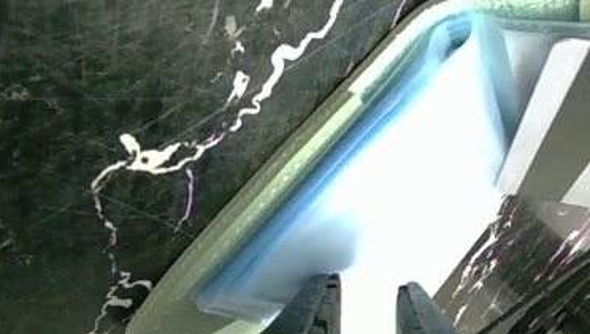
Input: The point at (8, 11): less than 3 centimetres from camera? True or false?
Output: False
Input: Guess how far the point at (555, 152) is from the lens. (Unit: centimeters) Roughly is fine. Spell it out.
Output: Sixteen centimetres
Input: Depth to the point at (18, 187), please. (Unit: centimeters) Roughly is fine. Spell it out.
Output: Nine centimetres
